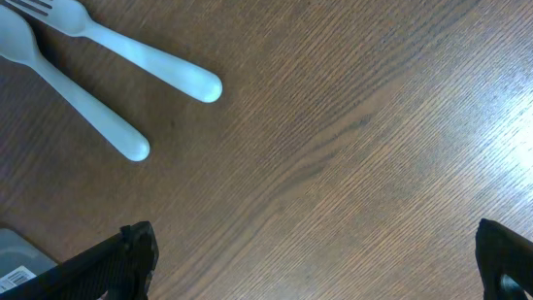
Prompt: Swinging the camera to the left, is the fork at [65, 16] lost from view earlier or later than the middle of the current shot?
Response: later

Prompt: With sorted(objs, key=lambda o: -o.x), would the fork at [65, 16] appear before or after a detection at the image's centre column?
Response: after

